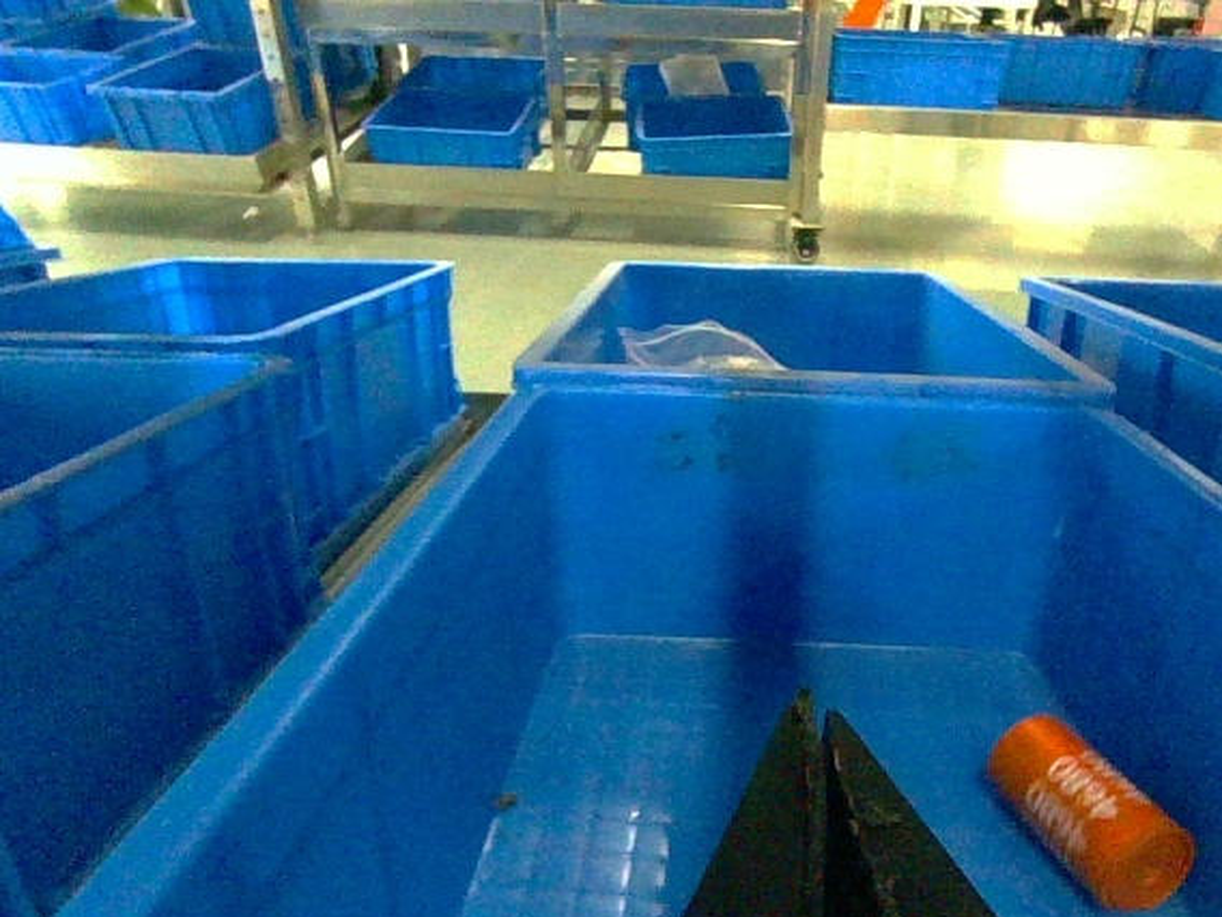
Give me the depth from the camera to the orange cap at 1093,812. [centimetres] 35 cm.
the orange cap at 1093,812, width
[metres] It's about 0.04 m across.
